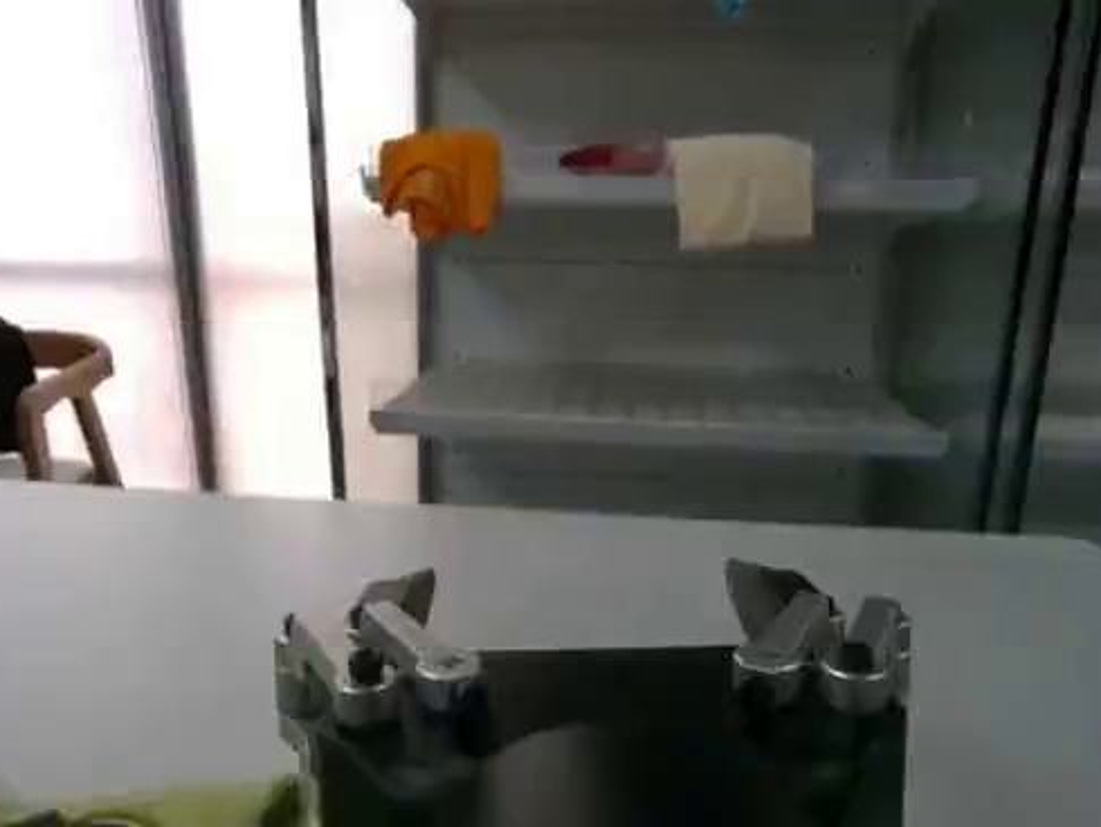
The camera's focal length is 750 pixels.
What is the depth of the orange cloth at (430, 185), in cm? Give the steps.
Real span ≈ 17.9 cm
Endpoints: (383, 185), (499, 185)
Span in pixels = 499 − 383 = 116 px
Depth = focal length × real span / span in pixels = 750 × 17.9 / 116 = 115.7 cm
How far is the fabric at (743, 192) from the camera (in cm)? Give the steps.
Real span ≈ 18.9 cm
Endpoints: (677, 192), (812, 192)
Span in pixels = 812 − 677 = 135 px
Depth = focal length × real span / span in pixels = 750 × 18.9 / 135 = 105.0 cm
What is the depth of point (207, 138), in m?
1.746
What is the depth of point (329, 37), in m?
1.629
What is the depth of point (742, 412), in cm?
120.4
